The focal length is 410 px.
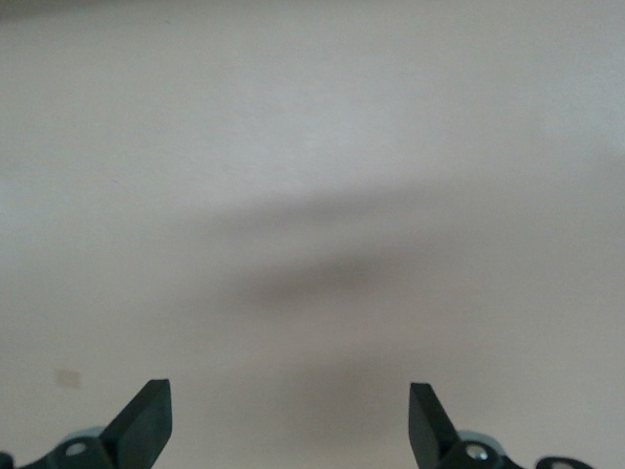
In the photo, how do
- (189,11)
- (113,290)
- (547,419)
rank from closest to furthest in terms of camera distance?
(189,11) < (113,290) < (547,419)

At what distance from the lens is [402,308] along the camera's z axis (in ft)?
1.68

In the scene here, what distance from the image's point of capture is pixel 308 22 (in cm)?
46.4

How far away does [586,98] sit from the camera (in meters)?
0.48

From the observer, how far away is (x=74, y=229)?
489 mm

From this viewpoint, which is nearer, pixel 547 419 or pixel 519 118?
pixel 519 118

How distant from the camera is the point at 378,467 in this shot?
0.54 meters

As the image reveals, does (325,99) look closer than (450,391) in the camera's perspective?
Yes

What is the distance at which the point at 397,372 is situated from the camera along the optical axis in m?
0.52

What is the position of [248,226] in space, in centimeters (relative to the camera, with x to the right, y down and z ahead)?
(-7.8, -1.0, 49.3)

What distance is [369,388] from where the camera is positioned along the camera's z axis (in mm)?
524

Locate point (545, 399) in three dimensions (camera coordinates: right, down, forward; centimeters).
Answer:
(31.6, 22.3, 53.3)

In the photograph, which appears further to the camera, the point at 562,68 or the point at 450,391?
the point at 450,391

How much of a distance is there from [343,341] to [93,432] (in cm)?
34.6

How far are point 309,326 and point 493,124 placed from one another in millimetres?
334

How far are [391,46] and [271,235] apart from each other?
10.30 inches

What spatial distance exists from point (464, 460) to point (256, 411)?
1.555 feet

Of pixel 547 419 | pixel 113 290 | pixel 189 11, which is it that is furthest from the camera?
pixel 547 419

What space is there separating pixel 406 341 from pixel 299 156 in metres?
0.27

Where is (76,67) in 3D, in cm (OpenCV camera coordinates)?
(-26.8, -18.9, 46.5)

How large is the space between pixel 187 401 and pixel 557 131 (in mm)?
574

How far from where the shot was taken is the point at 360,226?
49.6 centimetres

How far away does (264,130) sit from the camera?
479 mm
